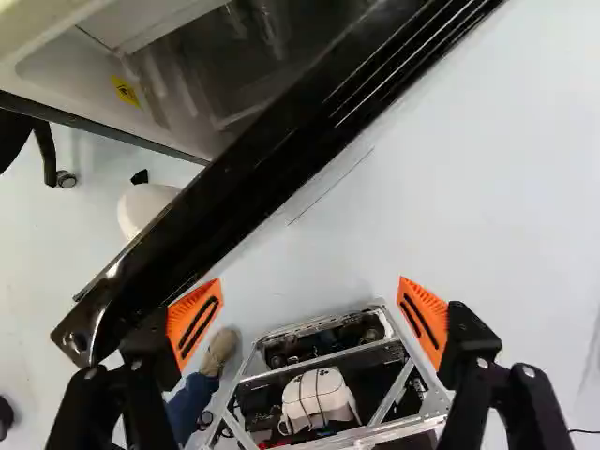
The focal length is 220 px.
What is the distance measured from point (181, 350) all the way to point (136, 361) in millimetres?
26

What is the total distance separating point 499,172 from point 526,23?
554 mm

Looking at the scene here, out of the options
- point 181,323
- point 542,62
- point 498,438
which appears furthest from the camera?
point 498,438

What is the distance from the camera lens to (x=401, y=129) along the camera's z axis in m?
0.861

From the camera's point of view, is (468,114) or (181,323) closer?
(181,323)

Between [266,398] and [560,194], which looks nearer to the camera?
[266,398]

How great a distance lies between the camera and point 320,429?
51.7 centimetres

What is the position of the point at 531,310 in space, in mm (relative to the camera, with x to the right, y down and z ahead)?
(948, 322, 933)

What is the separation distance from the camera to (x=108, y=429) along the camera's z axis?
0.317ft

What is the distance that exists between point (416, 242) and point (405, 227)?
7.8 centimetres

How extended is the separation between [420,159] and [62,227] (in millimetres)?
1575

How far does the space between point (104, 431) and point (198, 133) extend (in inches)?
15.49

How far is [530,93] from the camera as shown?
0.813 m

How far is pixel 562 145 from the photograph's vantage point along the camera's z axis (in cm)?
83.4

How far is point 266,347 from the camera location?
0.907 meters

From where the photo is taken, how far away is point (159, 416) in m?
0.085

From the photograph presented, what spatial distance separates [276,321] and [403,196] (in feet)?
2.459

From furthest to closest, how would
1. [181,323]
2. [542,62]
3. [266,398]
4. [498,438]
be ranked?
[498,438] → [542,62] → [266,398] → [181,323]

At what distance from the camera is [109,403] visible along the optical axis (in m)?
0.102

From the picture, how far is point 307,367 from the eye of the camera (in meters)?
0.656

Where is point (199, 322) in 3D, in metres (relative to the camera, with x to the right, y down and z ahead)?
(-0.072, 0.057, 0.148)

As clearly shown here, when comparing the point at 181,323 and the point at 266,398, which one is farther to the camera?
the point at 266,398

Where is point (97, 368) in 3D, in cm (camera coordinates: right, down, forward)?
(-10.2, 6.5, 10.5)
